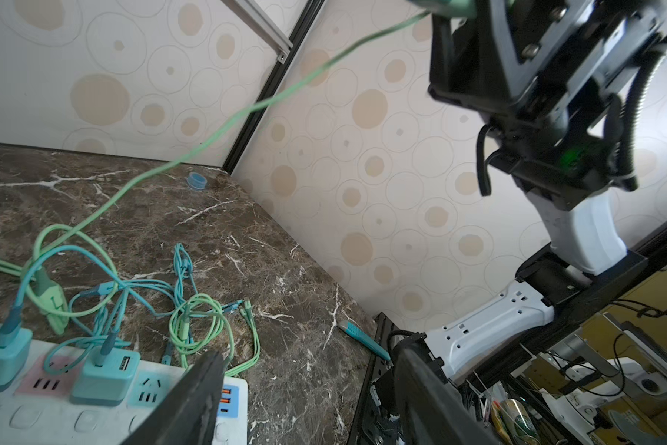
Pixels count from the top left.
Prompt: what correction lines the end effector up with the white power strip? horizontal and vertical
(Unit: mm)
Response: 225 mm to the left and 133 mm down

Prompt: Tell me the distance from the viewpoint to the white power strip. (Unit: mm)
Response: 203 mm

